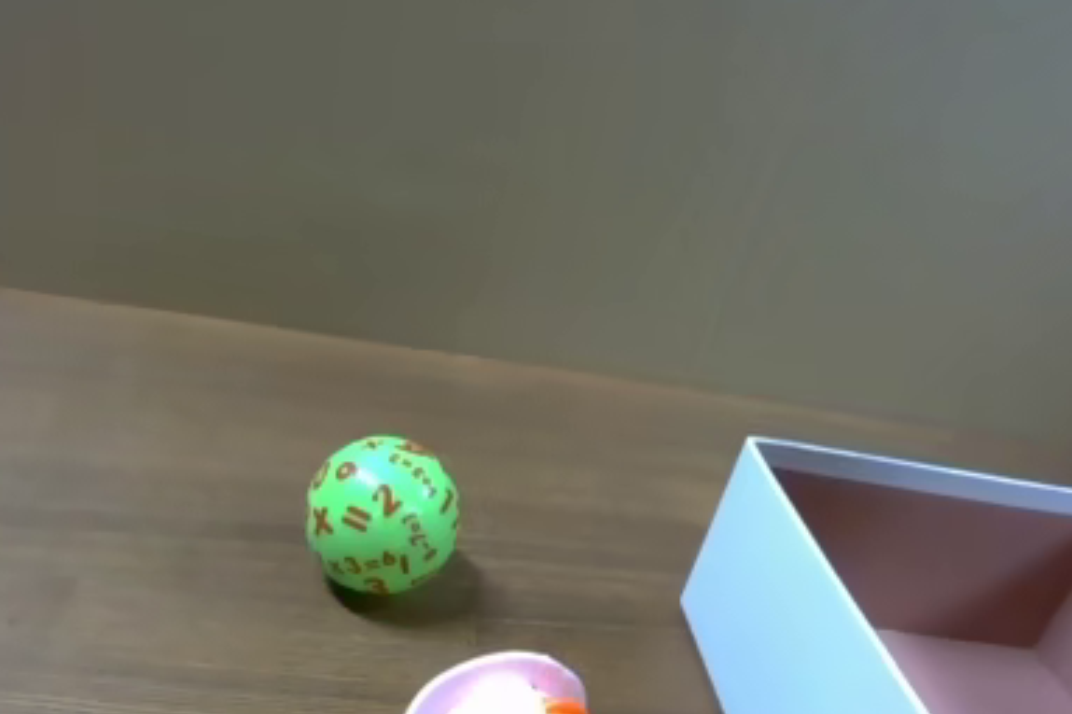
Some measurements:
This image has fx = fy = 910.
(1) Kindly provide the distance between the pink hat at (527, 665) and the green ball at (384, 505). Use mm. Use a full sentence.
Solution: The pink hat at (527, 665) and the green ball at (384, 505) are 90 mm apart.
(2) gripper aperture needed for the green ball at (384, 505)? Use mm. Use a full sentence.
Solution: The green ball at (384, 505) measures 60 mm across.
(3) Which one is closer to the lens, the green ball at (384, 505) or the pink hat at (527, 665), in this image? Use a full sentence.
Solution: Of the green ball at (384, 505) and the pink hat at (527, 665), the lower depth value goes to the pink hat.
